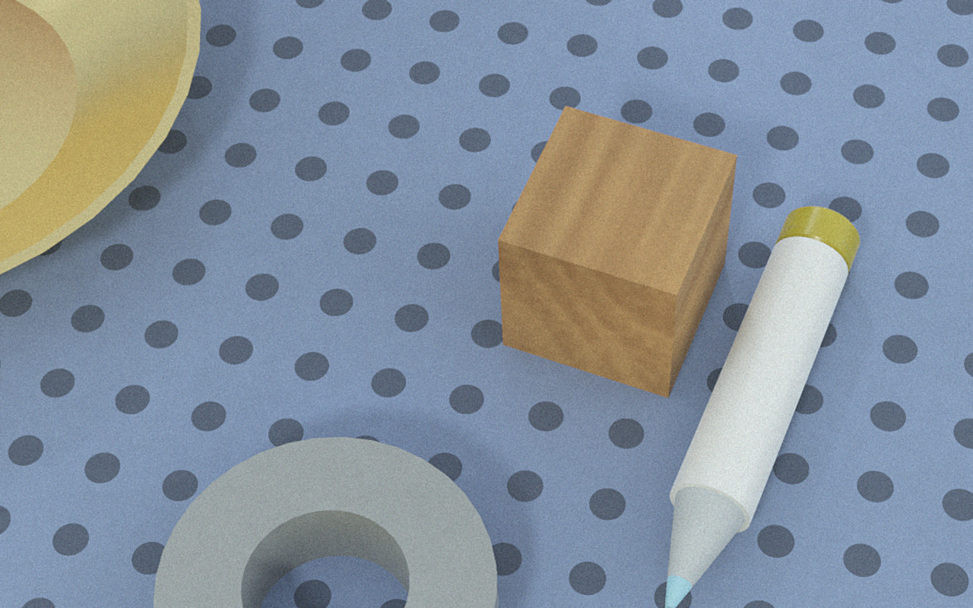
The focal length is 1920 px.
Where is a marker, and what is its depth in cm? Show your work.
Pixel: (757, 391)
Opposite edges: (712, 394), (788, 424)
Span in the image = sqrt((788 - 712)^2 + (424 - 394)^2) = 82 px
True span ≈ 1.7 cm
Depth = focal length * true span / span in the image = 1920 * 1.7 / 82 = 39.8 cm
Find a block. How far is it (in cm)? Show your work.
Pixel: (615, 249)
Opposite edges: (574, 367), (650, 130)
Span in the image = sqrt((650 - 574)^2 + (367 - 130)^2) = 249 px
True span ≈ 5.3 cm
Depth = focal length * true span / span in the image = 1920 * 5.3 / 249 = 40.9 cm
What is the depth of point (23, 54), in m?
0.465
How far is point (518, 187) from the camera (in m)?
0.441
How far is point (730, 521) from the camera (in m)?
0.376
